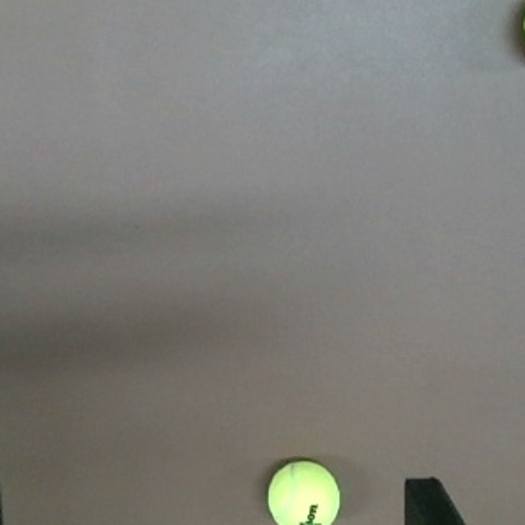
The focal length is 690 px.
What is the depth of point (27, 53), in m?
0.610
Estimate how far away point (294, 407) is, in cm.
66.9
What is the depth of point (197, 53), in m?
0.606
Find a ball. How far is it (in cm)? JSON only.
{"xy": [303, 497], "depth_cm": 63.9}
